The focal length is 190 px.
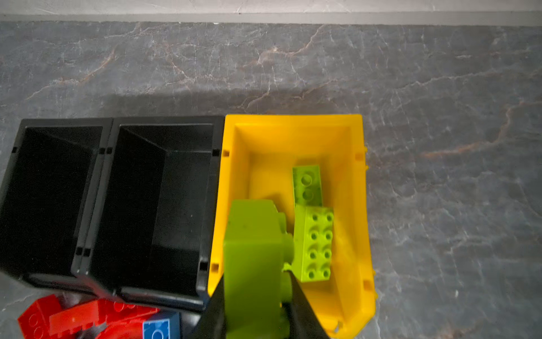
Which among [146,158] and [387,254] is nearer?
[387,254]

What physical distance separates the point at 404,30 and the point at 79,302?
543 millimetres

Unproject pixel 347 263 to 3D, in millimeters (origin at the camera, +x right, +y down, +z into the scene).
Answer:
(74, 74, 160)

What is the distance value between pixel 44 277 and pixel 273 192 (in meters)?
0.277

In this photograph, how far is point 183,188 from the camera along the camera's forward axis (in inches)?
9.74

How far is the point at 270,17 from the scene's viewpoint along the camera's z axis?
29.9 centimetres

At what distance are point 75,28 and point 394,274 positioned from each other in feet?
2.026

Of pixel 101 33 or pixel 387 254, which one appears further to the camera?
pixel 101 33

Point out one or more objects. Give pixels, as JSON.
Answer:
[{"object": "lime green brick", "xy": [252, 252]}]

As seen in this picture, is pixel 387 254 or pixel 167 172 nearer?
pixel 387 254

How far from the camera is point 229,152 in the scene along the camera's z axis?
170 mm

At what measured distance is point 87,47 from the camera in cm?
33.7

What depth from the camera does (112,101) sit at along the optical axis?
0.993ft

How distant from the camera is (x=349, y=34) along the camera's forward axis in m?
0.263

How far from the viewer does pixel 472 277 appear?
188mm

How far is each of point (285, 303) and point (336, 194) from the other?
145 mm

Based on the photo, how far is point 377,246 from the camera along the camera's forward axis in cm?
20.6

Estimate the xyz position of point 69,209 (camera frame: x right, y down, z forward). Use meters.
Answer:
(-0.255, 0.050, 0.254)
